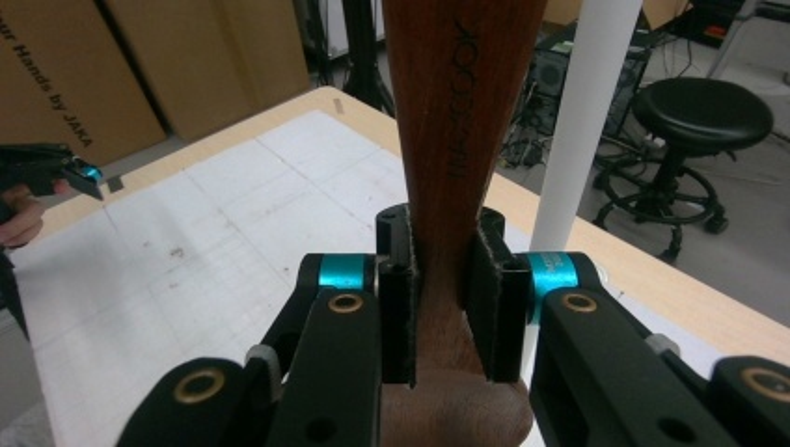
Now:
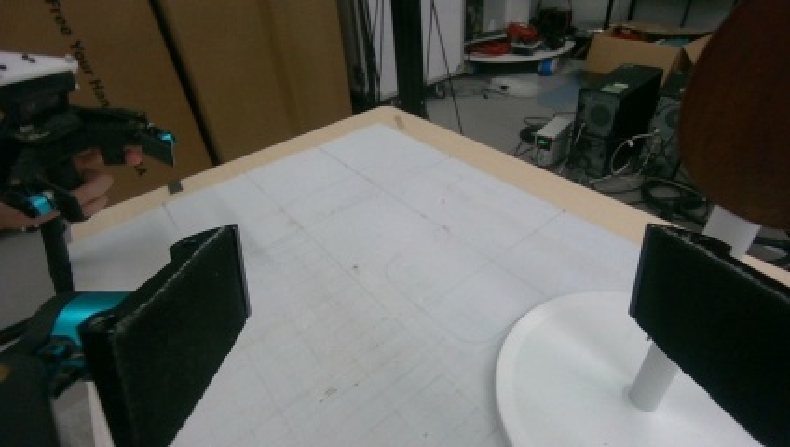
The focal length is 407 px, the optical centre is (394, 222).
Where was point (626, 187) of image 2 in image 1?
hidden
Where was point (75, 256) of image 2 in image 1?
[19, 267]
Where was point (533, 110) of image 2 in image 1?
hidden
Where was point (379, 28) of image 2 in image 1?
out of view
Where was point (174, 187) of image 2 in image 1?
[114, 184]
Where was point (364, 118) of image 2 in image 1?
[305, 100]
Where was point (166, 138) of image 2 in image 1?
[91, 174]
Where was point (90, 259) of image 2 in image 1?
[34, 271]
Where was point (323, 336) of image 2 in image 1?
[255, 338]
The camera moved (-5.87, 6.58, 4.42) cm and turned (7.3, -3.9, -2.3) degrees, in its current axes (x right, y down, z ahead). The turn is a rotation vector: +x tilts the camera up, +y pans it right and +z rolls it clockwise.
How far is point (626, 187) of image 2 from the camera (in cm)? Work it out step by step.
Same point in image 1: hidden, so can't triangulate
Estimated depth ≈ 164.9 cm
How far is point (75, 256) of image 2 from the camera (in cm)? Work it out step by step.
Same point in image 1: (19, 267)
Lens distortion: small
Without the rotation = (19, 267) rotated by (-7.3, 3.9, 2.3) degrees = (58, 302)
Disparity in y = 302 - 256 = 46 px
Pixels from centre = 302 - 222 = 80 px
Depth = (focal length * move down - pixels from centre * move ahead) / disparity = (407 * 6.58 - 80 * 4.42) / 46 = (2678.06 - 353.6) / 46 = 2324.46 / 46 = 50.5 cm
